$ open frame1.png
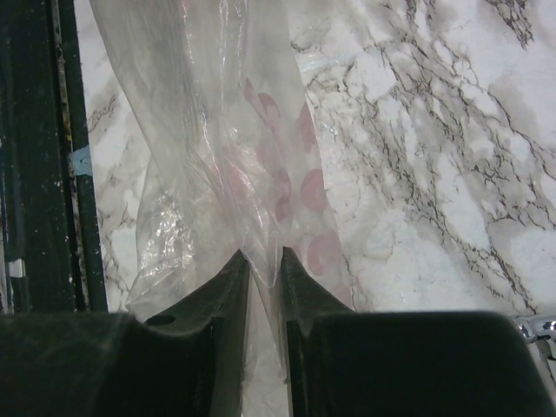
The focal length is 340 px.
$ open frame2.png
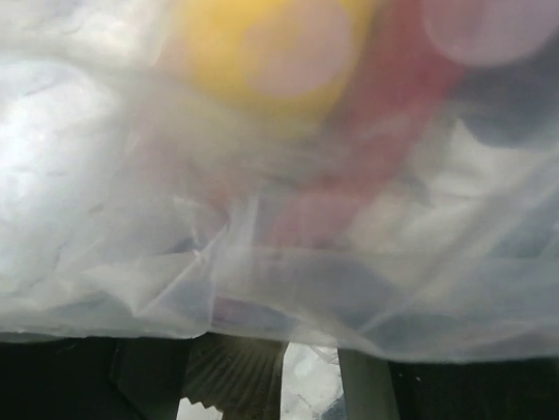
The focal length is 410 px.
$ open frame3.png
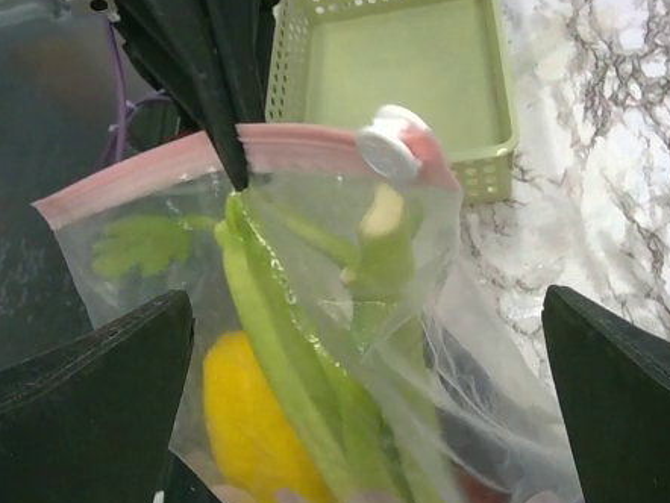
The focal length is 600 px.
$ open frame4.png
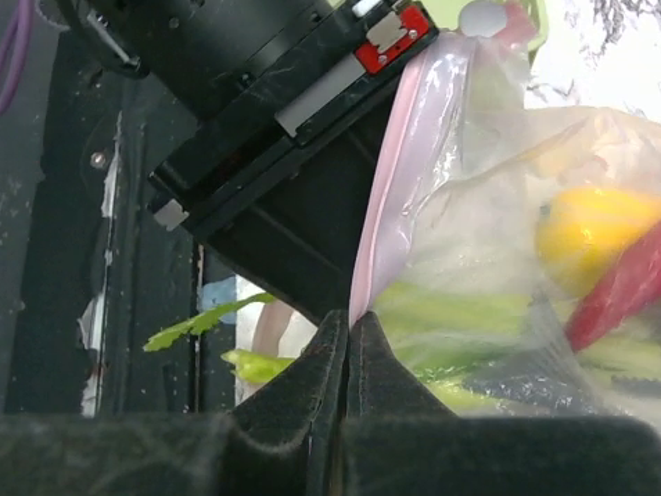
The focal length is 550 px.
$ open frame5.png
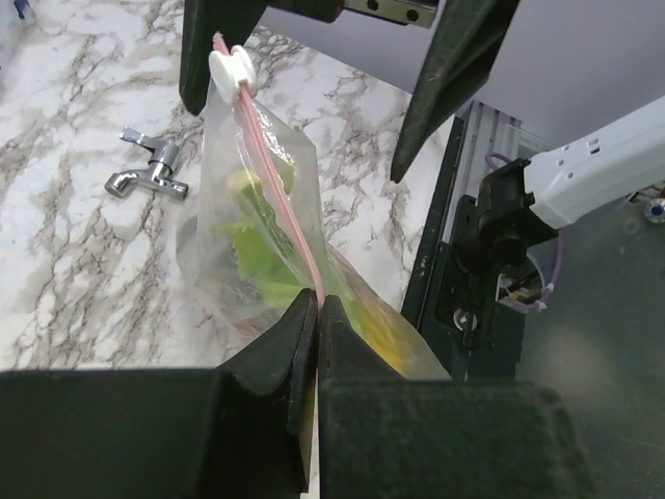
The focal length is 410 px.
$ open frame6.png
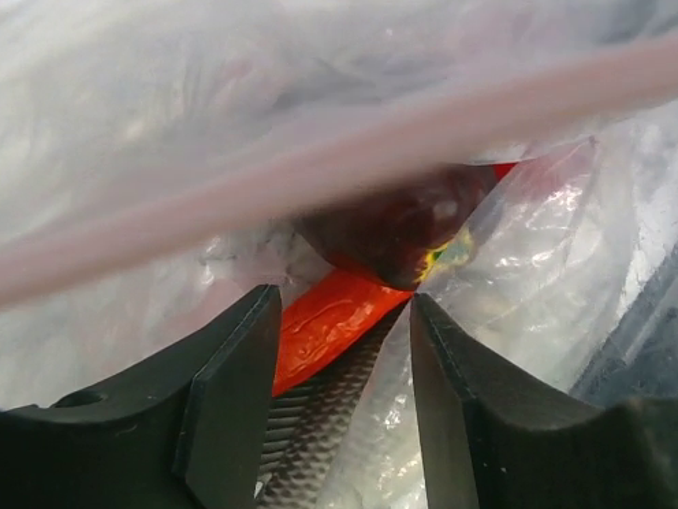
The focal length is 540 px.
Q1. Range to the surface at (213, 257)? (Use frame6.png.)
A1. Maybe 20.6 cm.

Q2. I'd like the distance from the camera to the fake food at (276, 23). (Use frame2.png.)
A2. About 17.3 cm.

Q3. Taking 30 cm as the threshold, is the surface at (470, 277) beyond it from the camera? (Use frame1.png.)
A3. nope

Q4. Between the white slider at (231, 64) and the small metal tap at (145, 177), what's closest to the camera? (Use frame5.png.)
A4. Pretty sure it's the white slider.

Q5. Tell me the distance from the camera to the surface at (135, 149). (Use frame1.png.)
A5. The surface at (135, 149) sits about 30.2 cm away.

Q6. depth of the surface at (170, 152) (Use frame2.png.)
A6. Depth: 16.5 cm.

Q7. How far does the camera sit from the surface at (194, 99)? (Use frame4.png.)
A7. It's roughly 16.6 cm from the lens.

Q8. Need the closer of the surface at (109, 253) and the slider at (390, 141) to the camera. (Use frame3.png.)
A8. Pretty sure it's the slider at (390, 141).

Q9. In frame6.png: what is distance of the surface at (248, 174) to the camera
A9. Depth: 21.1 cm.

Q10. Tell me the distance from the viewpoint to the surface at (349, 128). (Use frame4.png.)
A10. That's 16.5 cm.

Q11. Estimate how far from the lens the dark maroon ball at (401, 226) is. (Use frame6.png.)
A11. That's 18.1 cm.

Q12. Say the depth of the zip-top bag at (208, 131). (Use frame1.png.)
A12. It's about 29.0 cm away.

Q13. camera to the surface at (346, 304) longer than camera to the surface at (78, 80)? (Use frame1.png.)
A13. nope

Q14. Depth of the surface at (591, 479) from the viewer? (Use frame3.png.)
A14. Its depth is about 11.2 cm.

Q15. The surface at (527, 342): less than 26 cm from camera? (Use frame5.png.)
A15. nope

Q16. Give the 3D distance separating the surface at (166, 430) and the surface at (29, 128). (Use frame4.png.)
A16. My estimate is 48.7 cm.

